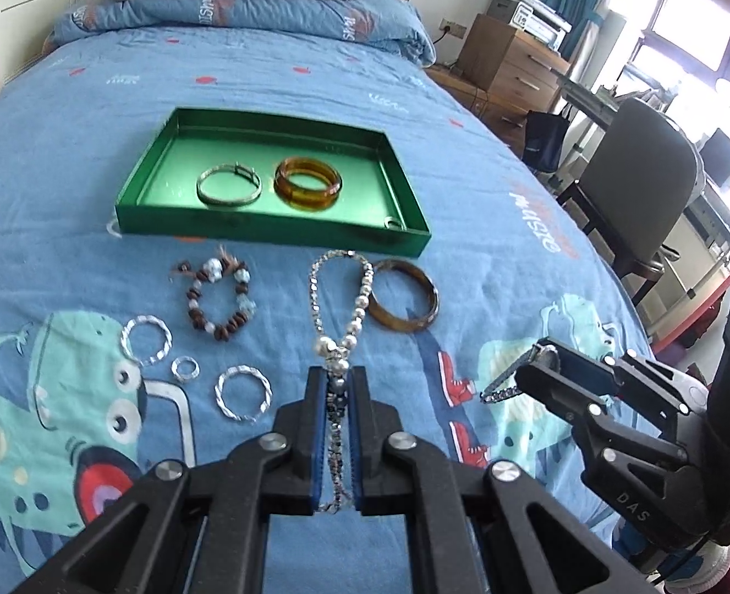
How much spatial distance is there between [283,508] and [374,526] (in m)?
0.17

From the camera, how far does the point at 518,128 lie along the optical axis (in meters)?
1.69

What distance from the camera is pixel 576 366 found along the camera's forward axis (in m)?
0.17

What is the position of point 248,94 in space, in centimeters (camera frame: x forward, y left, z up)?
(48.8, 19.7, 35.3)

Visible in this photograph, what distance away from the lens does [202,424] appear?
0.20 metres

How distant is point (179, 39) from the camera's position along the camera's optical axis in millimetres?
651

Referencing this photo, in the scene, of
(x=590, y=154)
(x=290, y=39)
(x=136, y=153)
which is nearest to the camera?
(x=136, y=153)

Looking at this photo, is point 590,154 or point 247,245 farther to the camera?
point 590,154

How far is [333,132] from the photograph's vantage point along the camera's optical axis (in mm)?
429

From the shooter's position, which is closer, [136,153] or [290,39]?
[136,153]

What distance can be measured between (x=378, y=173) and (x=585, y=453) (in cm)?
40.3

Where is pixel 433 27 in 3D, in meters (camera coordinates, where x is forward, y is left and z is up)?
(1.446, -0.428, 1.523)

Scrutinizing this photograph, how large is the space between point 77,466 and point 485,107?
198.4 centimetres

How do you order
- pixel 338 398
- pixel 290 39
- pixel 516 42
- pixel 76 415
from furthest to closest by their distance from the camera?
pixel 516 42 → pixel 290 39 → pixel 76 415 → pixel 338 398

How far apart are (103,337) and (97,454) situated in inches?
3.50

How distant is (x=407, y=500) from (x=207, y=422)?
0.18 m

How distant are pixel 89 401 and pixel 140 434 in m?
0.05

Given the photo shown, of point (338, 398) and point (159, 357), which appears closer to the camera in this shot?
point (338, 398)

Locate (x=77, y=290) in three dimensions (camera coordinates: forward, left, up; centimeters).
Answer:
(20.4, 23.6, 0.3)

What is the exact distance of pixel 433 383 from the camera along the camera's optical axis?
0.27 m

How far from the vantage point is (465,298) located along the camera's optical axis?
339mm

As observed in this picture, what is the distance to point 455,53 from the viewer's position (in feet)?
5.27

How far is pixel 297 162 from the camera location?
362 mm
